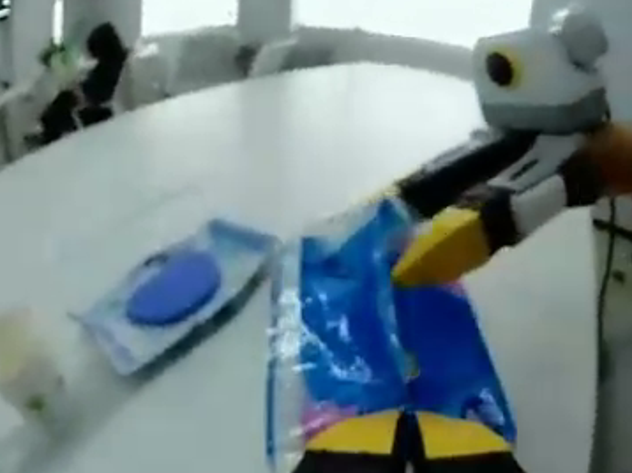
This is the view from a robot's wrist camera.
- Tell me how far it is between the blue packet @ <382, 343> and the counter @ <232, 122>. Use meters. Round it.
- Around 0.78 m.
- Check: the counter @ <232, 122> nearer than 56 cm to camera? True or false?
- False.
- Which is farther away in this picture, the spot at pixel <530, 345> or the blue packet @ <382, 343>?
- The spot at pixel <530, 345>.
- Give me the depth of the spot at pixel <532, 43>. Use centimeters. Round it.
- Around 16 cm.
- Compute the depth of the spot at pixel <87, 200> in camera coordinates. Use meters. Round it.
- Around 0.52 m.
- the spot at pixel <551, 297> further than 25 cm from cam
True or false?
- True.
